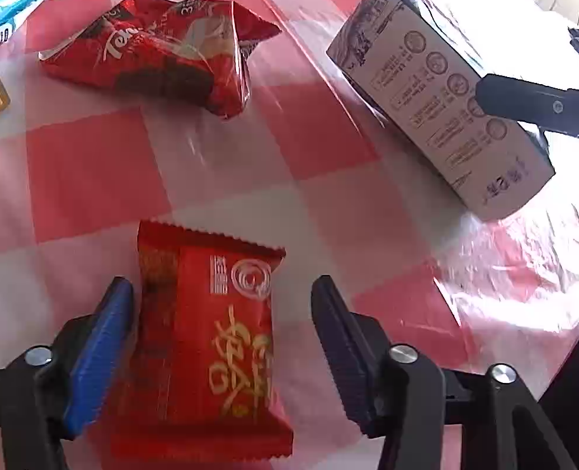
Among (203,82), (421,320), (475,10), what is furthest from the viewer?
(475,10)

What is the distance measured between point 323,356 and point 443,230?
0.10m

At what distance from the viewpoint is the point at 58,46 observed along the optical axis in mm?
143

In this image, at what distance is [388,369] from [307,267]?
71 millimetres

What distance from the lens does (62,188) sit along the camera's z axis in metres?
0.12

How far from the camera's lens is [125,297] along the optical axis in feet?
0.34

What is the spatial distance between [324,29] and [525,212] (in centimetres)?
19.0

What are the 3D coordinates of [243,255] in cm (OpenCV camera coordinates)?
(-1.5, 0.7, 12.0)

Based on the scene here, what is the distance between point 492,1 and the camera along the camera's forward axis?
427mm

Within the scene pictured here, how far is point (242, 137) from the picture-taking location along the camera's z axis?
160mm

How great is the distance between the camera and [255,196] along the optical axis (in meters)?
0.15

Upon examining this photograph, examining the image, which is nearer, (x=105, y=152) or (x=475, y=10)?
(x=105, y=152)

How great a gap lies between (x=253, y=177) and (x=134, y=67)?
72mm

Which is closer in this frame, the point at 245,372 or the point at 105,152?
the point at 245,372

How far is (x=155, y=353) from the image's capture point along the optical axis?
0.329 ft

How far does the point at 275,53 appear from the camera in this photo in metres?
0.19

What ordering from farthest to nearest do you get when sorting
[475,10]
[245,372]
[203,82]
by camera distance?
[475,10] > [203,82] > [245,372]

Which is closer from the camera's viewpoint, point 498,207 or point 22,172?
point 22,172

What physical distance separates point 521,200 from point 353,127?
98 millimetres

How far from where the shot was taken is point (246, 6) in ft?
0.67

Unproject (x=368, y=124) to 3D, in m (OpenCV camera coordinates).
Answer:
(0.045, -0.060, 0.192)

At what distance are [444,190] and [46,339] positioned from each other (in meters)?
0.20

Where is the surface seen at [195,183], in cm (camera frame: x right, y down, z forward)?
(-3.8, -2.1, 14.3)
